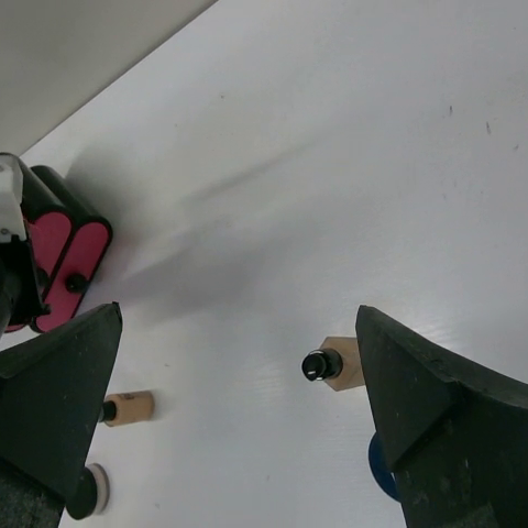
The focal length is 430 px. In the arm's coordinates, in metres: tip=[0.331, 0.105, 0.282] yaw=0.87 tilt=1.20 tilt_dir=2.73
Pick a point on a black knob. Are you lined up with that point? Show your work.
Black knob: pixel (322, 363)
Spot straight below the gripper: (437, 342)
Gap right in the picture ≈ -0.057 m
Gap up in the picture ≈ -0.016 m
Picture right, in the arm's axes = (cos(yaw), sin(yaw)) = (cos(0.87), sin(0.87)) = (0.645, 0.764)
Picture up, in the arm's axes = (-sin(yaw), cos(yaw)) = (-0.764, 0.645)
Move = gap right × picture right + gap up × picture up = -0.057 × (0.645, 0.764) + (-0.016) × (-0.764, 0.645) = (-0.025, -0.054) m
Target = tip + move = (0.331, 0.105) + (-0.025, -0.054) = (0.306, 0.051) m
Length of the move = √((-0.025)² + (-0.054)²) = 0.060 m
Lined up (within 0.02 m)? 0.060 ≥ 0.02, so no
